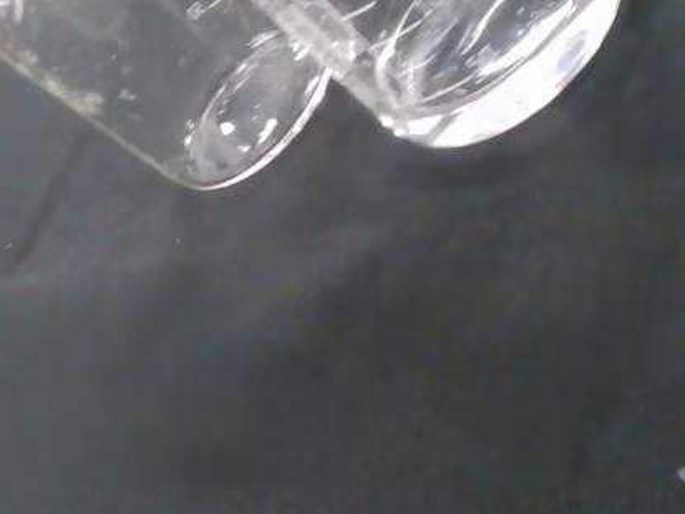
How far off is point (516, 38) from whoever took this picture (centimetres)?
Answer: 19.9 cm
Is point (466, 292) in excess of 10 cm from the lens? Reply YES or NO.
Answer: YES
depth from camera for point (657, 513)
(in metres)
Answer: 0.145 m
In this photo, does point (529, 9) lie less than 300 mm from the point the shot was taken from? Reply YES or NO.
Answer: YES
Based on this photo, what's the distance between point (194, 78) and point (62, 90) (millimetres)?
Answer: 35 mm
